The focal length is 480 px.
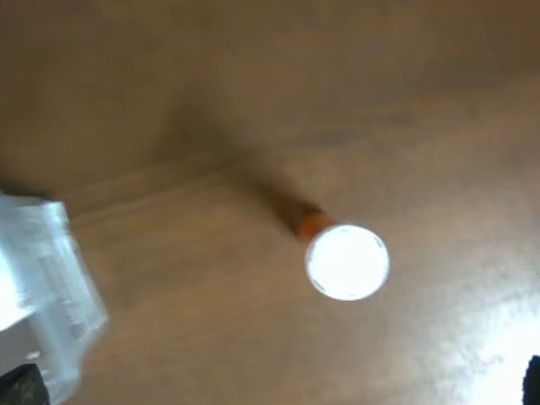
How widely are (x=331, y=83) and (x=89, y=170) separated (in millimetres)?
188

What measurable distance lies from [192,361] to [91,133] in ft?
0.61

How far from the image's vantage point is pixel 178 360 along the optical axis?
35.7cm

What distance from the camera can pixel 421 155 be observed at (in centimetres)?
35.2

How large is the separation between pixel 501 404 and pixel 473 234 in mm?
134

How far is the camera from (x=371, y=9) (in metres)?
0.35

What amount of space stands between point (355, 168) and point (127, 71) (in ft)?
0.59

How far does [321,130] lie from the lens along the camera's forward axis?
351 millimetres

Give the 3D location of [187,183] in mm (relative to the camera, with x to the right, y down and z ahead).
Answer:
(-60, -14, 351)

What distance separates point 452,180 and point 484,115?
5.3 centimetres

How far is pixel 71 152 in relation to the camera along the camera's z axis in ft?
1.15

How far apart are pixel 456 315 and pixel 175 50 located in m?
0.29

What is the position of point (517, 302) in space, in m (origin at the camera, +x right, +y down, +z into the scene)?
(0.187, 0.076, 0.358)

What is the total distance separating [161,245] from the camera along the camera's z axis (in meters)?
0.35

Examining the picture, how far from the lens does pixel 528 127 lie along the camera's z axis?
353 millimetres

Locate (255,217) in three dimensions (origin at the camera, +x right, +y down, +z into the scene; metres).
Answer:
(-0.011, 0.011, 0.353)

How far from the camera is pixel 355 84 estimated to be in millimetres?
350

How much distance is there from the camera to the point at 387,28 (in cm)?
34.8
